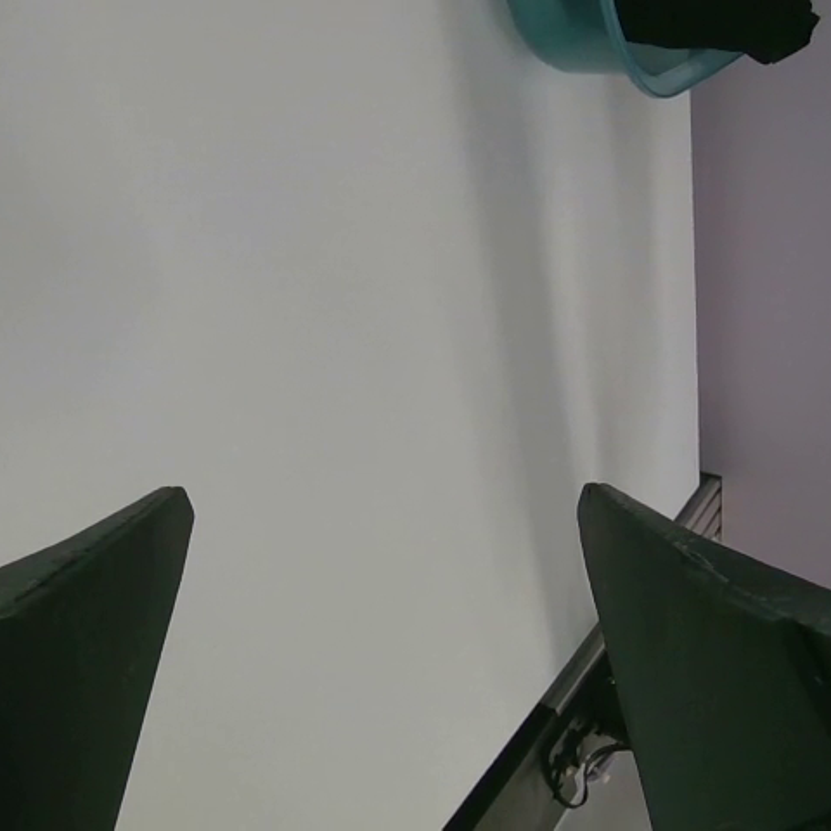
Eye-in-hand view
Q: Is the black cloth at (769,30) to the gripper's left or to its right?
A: right
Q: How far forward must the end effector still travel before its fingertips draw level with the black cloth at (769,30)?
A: approx. 362 millimetres
